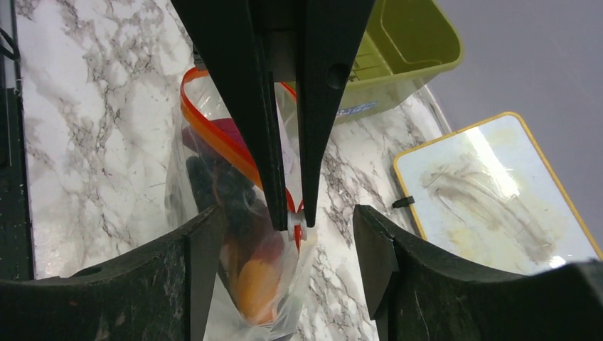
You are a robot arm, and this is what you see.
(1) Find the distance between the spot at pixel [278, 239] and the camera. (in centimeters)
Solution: 18.3 centimeters
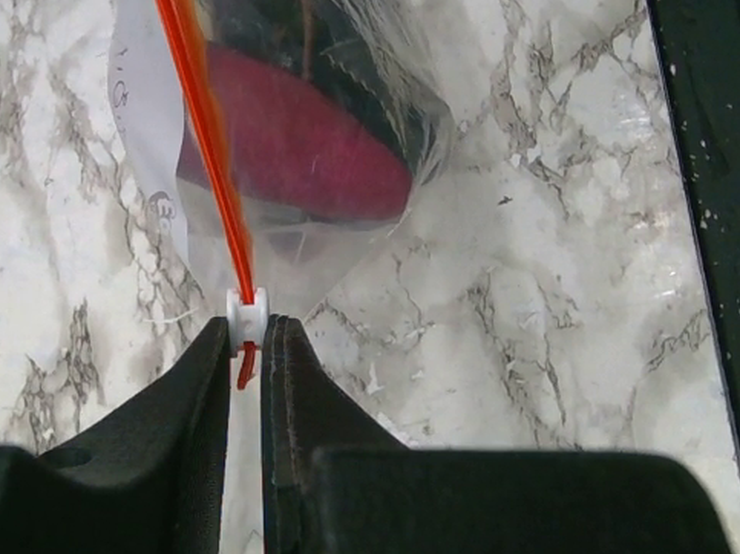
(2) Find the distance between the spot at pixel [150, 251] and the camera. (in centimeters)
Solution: 43.7 centimeters
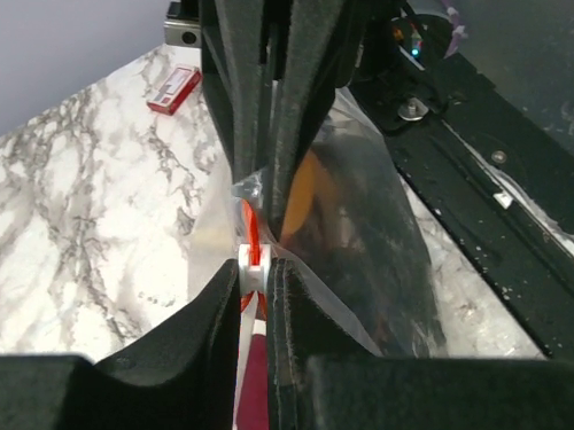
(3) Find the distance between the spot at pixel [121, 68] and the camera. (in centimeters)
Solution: 70.0 centimeters
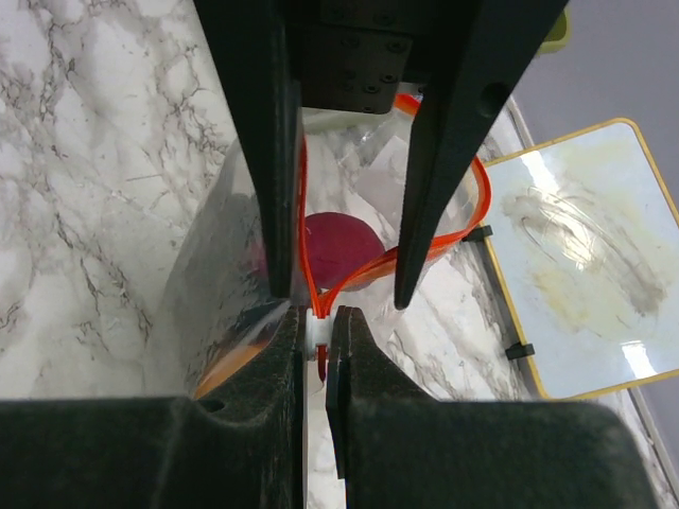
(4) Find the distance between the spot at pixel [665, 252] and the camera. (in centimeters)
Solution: 50.6 centimeters
